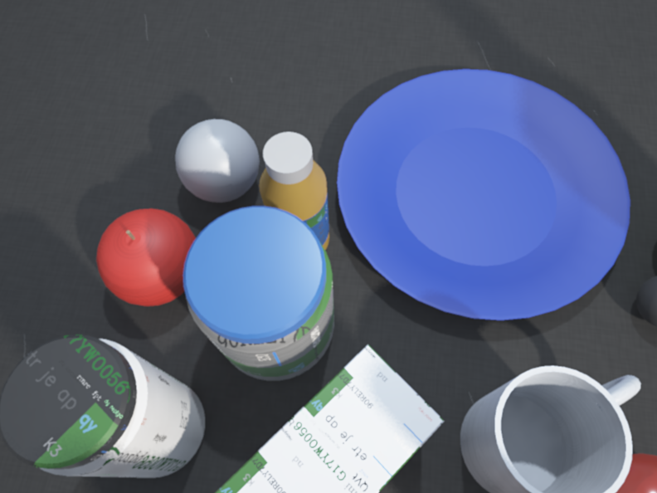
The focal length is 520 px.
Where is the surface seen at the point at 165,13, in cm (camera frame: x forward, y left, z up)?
(54.3, 16.9, 24.1)

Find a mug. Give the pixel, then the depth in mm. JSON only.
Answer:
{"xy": [550, 435], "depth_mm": 364}

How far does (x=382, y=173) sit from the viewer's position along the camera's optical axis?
0.448m

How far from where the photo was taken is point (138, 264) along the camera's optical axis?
0.359 meters

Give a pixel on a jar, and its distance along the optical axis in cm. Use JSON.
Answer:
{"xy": [262, 291], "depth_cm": 29.3}

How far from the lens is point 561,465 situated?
35.6 cm

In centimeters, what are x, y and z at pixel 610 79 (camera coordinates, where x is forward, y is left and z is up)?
(49.5, -26.6, 15.8)

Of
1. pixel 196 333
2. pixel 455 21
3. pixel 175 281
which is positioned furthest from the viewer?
pixel 455 21

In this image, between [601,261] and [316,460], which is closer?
[316,460]

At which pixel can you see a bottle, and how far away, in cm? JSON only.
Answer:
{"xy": [295, 183], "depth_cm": 32.8}

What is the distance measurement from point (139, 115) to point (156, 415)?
0.314 metres

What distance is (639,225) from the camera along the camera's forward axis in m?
0.432

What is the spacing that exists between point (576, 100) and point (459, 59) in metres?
0.116

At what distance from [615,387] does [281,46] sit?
0.414 m

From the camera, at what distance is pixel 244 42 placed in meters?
0.524

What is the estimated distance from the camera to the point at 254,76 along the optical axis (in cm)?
50.6

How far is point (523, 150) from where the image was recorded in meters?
0.460

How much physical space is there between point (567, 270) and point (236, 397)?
26.7cm

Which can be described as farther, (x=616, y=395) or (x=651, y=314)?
(x=651, y=314)

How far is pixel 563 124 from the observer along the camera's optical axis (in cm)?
45.4
